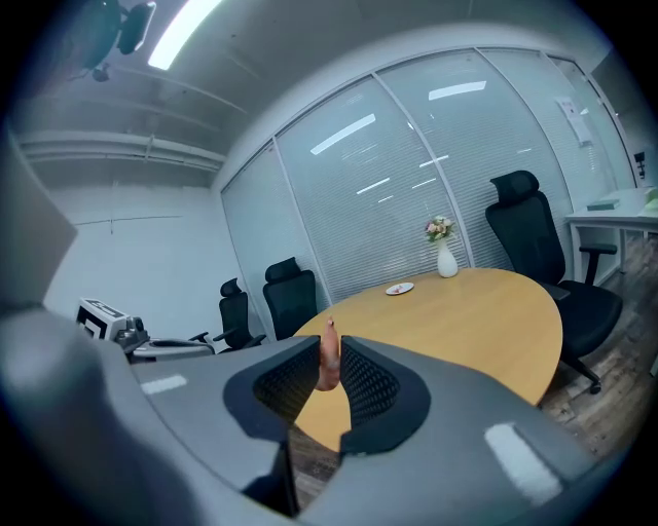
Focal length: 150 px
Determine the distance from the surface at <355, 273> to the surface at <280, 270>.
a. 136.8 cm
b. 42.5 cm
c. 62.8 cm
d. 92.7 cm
c. 62.8 cm
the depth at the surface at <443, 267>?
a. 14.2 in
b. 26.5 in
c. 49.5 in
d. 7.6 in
b. 26.5 in
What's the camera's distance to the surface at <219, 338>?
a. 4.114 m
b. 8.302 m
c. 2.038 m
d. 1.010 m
d. 1.010 m
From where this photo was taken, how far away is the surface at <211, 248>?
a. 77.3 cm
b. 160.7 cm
b. 160.7 cm
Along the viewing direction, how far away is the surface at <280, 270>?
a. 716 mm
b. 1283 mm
b. 1283 mm
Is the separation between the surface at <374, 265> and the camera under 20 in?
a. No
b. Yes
a. No
